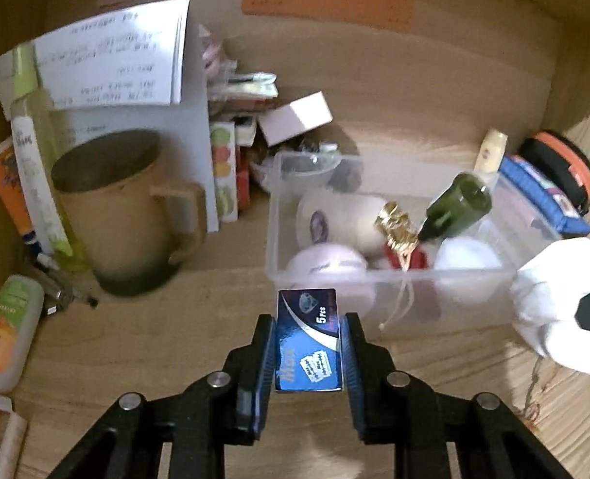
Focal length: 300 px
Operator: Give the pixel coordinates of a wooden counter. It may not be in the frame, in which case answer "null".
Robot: (164, 322)
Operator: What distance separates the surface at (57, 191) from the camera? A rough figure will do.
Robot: 15 centimeters
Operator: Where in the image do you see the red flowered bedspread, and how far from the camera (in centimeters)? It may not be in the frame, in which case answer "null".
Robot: null
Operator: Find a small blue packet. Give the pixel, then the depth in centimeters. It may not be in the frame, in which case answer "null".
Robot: (308, 341), 12 centimeters
